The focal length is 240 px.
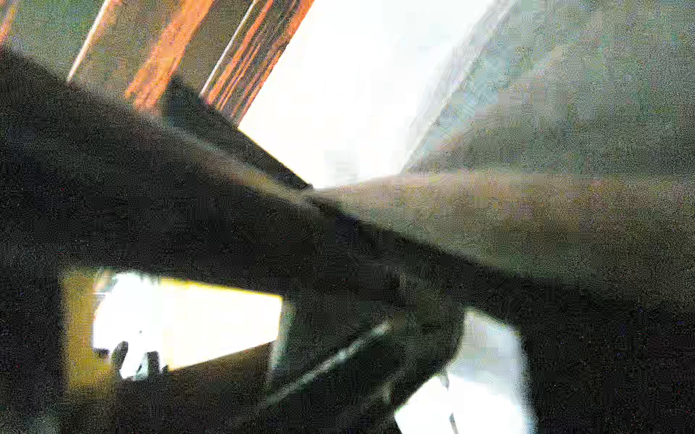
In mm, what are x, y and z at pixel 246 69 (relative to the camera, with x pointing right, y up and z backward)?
(-151, 207, -369)

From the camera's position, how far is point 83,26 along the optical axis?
0.909 ft

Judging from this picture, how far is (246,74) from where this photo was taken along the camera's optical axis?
14.62 inches

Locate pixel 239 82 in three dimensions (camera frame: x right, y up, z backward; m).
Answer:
(-0.164, 0.192, -0.373)

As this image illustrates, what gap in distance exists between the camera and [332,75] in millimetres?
233

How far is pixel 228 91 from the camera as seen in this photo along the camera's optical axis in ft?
1.226

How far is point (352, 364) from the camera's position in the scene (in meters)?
0.051

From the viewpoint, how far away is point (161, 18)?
0.303 m

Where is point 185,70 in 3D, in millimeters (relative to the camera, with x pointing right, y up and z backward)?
(-225, 190, -339)

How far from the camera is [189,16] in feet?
1.028

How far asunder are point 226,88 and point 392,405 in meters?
0.432

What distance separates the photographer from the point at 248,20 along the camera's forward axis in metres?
0.342

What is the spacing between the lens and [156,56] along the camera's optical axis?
1.044ft
